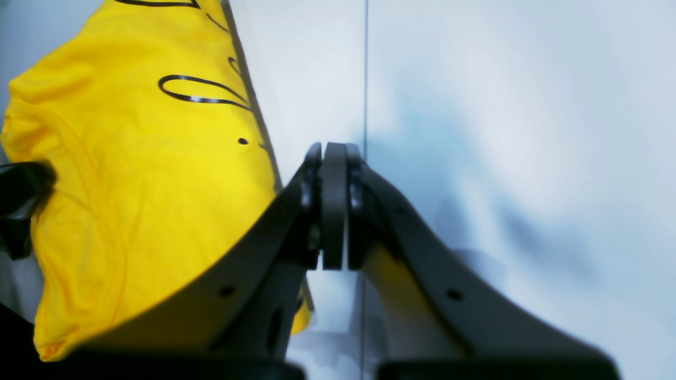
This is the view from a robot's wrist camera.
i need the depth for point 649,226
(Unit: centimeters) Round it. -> Approx. 14 centimeters
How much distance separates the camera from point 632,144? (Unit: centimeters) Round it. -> Approx. 14 centimeters
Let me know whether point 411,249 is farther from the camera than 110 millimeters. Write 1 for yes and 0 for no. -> 0
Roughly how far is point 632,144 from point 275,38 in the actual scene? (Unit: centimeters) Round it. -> Approx. 21 centimeters
